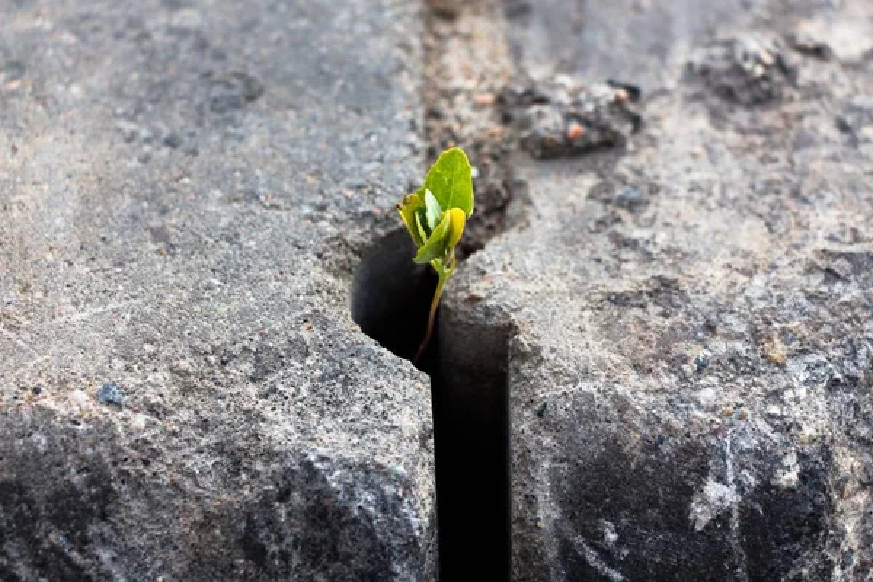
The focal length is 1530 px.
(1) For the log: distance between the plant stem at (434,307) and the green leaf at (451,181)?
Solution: 2.3 cm.
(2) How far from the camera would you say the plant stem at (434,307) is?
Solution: 25.6 cm.
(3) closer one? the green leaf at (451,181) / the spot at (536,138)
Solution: The green leaf at (451,181).
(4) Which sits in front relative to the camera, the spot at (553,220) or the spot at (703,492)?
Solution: The spot at (703,492).
